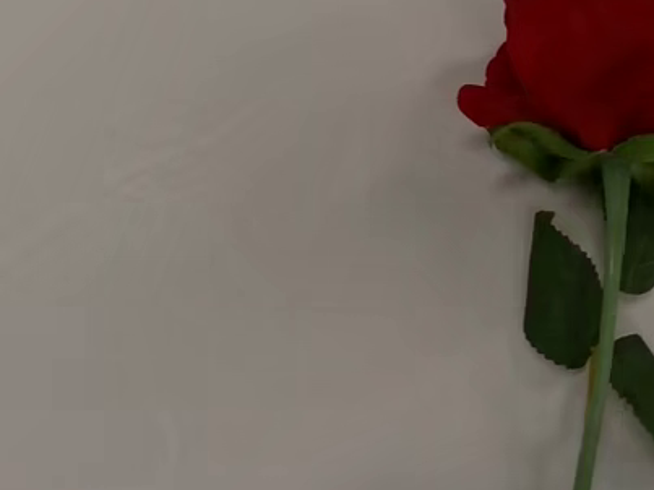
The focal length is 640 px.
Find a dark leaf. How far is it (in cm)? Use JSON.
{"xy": [563, 294], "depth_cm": 21.4}
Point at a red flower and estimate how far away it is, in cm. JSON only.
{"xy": [628, 28], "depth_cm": 16.9}
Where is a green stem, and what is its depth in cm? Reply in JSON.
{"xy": [615, 176], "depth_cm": 19.4}
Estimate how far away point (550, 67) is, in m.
0.182
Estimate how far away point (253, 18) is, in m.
0.219
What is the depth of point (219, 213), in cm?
20.9
